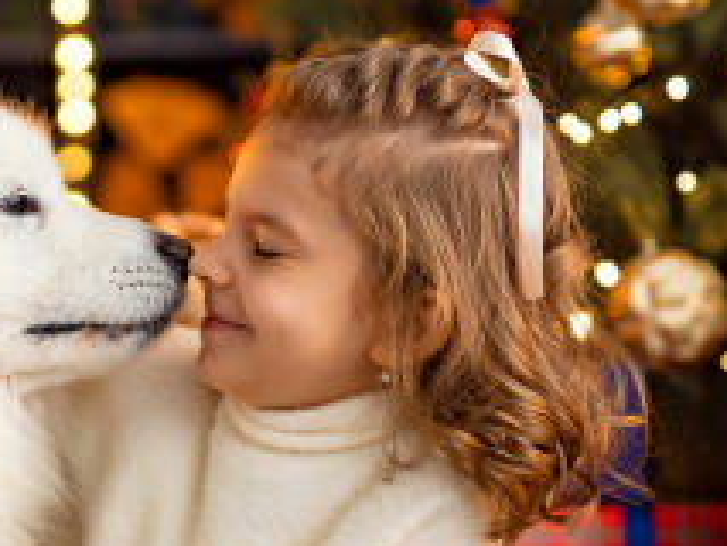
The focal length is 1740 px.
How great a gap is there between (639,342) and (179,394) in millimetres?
1114

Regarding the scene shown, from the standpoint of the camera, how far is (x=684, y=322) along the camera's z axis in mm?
2786

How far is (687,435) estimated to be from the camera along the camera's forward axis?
298cm

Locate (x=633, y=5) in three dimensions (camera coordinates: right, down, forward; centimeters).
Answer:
(41, -42, 280)

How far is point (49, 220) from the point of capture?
167cm

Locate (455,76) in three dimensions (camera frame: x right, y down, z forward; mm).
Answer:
(94, -205, 1859)

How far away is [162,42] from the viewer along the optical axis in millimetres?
4487

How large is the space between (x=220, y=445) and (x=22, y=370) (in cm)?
26

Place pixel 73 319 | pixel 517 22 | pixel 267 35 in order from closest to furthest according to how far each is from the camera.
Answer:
pixel 73 319 < pixel 517 22 < pixel 267 35

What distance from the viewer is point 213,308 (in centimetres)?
179

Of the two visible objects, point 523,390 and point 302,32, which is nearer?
point 523,390

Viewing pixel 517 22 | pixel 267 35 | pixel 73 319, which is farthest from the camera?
pixel 267 35

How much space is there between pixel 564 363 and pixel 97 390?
50 centimetres

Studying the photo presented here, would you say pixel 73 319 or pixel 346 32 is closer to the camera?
pixel 73 319

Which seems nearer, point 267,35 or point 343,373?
point 343,373

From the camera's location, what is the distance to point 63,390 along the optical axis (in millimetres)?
1832

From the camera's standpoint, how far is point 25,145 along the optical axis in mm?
1701

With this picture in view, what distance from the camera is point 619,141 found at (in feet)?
10.0

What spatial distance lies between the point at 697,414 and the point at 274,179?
4.68ft

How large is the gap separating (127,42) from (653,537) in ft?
7.48

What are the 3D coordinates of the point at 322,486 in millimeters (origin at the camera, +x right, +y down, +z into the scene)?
(-42, 216, 1760)

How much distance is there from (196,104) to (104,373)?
275 centimetres

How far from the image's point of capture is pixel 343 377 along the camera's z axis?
1799 millimetres
